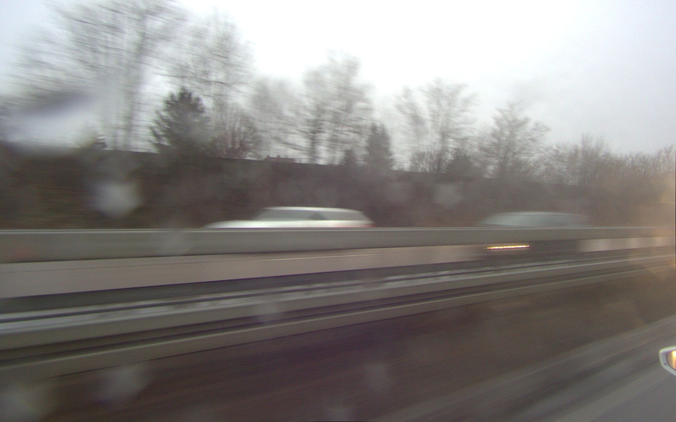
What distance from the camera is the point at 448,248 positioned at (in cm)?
396

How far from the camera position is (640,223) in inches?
288

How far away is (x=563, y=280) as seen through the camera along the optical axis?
4.91 m

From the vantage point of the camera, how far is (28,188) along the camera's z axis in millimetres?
20320

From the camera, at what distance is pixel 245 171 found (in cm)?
2578

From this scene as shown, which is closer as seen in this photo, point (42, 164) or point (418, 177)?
point (42, 164)

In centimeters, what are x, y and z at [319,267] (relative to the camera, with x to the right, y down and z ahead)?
(-21, 53, 354)

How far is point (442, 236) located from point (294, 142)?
805 inches

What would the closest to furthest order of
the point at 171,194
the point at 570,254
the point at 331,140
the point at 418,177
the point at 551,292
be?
the point at 551,292, the point at 570,254, the point at 171,194, the point at 331,140, the point at 418,177

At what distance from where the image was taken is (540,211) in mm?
37711

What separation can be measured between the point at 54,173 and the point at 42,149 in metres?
3.05

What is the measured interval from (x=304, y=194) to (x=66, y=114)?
613 inches

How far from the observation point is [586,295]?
5802 millimetres

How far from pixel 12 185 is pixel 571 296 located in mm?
27132

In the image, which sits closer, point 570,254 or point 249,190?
point 570,254

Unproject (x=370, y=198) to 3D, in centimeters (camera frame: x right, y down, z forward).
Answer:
(248, -125, 2913)

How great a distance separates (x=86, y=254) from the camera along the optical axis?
7.47 feet

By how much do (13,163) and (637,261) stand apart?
94.1 feet

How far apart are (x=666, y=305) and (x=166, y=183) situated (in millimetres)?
25563

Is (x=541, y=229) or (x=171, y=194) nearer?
(x=541, y=229)

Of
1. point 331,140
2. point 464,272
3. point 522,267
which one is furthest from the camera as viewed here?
point 331,140

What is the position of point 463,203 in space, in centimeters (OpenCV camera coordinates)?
(1252, -97, 3521)

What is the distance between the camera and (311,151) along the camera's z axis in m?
27.1
